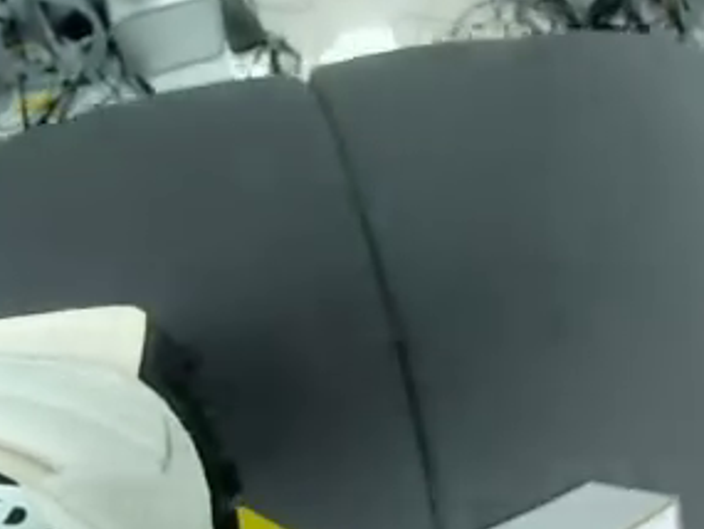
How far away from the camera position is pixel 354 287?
37.0 cm

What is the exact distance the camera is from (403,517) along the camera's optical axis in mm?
331

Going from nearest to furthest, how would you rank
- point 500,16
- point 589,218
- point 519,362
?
point 519,362 < point 589,218 < point 500,16

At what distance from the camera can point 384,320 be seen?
0.367m

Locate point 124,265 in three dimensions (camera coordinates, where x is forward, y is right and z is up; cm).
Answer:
(34.9, -16.2, 0.1)

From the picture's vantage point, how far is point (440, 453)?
0.347 m

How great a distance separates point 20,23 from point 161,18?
0.368m

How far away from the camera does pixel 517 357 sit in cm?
37.5

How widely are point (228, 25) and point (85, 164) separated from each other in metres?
1.032

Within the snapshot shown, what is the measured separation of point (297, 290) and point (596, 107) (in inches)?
13.59

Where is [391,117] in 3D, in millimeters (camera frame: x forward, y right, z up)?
(415, 36, 118)

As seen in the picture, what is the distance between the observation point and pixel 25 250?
1.116 feet

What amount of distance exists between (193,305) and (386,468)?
0.576 ft

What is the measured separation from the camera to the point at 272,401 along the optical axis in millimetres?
340

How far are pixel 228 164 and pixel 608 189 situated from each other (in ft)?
1.088

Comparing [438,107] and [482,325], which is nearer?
[482,325]

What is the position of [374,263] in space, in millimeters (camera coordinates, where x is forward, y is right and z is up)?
(377, 16, 1)

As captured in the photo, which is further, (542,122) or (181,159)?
(542,122)

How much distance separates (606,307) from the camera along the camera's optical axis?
399mm

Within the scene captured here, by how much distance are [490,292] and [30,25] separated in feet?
3.842

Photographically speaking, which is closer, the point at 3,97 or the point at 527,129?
the point at 527,129

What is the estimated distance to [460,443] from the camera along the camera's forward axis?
35.1 centimetres

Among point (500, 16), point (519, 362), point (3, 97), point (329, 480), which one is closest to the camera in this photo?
point (329, 480)
